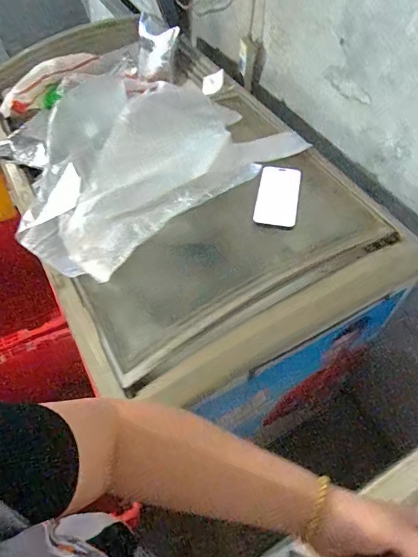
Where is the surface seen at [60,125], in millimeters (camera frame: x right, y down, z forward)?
(-340, -351, 929)

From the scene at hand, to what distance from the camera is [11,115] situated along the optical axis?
3.605ft

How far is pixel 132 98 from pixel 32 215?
0.351m

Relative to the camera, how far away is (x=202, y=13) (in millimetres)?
1463

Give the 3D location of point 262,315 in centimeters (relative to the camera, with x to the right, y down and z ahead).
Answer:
(8.6, 6.0, 65.5)

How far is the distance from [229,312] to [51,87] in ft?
2.702

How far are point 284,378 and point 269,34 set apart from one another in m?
0.924

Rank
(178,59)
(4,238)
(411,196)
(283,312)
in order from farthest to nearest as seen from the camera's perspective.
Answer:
(4,238)
(178,59)
(411,196)
(283,312)

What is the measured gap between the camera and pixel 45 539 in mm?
236

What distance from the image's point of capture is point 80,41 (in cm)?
141.6

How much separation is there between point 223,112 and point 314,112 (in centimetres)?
27.3

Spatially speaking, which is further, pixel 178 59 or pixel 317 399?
pixel 178 59

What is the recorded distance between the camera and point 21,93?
3.383 ft

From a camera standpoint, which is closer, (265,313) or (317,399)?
(265,313)

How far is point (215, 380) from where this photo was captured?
0.626 m

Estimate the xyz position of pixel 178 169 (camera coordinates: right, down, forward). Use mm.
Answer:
(-61, -221, 817)

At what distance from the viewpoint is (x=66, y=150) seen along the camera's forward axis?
0.943 m

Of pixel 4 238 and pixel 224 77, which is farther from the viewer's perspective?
pixel 4 238

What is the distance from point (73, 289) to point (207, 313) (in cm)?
26.9

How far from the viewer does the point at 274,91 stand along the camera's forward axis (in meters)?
1.247

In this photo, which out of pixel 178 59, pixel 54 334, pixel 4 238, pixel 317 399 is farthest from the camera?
pixel 4 238

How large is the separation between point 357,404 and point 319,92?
31.30 inches

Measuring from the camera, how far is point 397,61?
0.810 m
